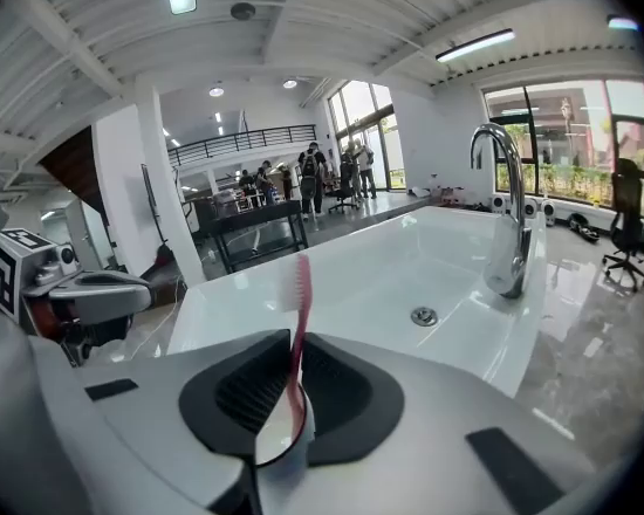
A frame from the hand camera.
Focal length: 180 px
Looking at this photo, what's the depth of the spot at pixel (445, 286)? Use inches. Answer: 17.9 inches, roughly.
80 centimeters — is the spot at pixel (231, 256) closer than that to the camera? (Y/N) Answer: N
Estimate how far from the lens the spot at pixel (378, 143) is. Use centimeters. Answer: That's 483.3 centimeters.
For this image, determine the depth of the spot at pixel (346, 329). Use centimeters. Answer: 41.7 centimeters from the camera.
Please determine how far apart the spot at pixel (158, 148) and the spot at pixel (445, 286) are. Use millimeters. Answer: I get 2498 millimeters.
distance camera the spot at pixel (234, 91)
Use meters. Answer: Around 4.125 meters.
